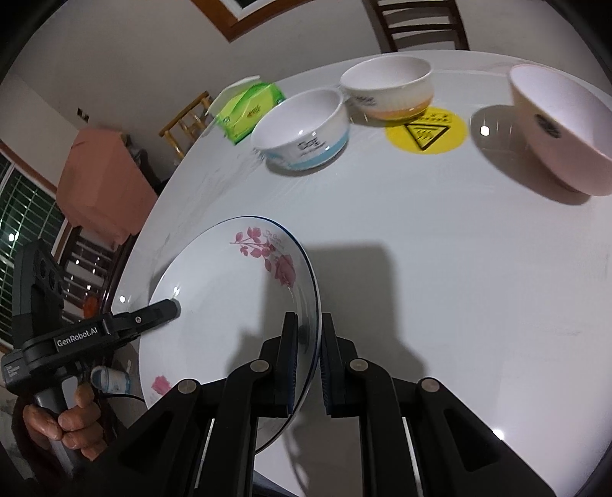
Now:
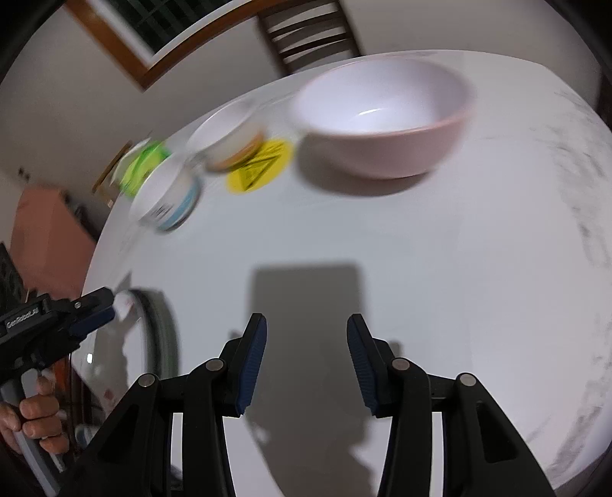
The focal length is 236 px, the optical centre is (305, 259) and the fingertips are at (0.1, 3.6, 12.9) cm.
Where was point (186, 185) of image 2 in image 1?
[343, 125]
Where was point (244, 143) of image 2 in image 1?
[417, 101]
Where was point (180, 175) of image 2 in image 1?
[340, 109]
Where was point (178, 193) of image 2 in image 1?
[334, 129]
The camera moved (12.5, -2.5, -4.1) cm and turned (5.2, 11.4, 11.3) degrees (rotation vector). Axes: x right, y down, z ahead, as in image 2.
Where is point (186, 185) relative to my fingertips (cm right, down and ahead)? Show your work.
Match in image 1: (343, 125)
Lens distortion: too large to triangulate
Estimated depth ≈ 27.0 cm
Right of the camera ≈ -15.5 cm
Down from the camera ≈ -9.7 cm
Offset = (right, down, depth) - fingertips = (-15.5, -9.7, 27.0) - (0.1, 3.6, 12.9) = (-15.6, -13.3, 14.1) cm
Between the fingers? no
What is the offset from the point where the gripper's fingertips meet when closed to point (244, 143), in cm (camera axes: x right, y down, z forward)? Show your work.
Match in image 1: (417, 101)
Lens distortion: too large to triangulate
Estimated depth ≈ 26.4 cm
Right of the camera ≈ -7.5 cm
Down from the camera ≈ -14.6 cm
Offset = (right, down, depth) - fingertips = (-7.5, -14.6, 26.4) - (0.1, 3.6, 12.9) = (-7.6, -18.2, 13.5) cm
Between the fingers? no
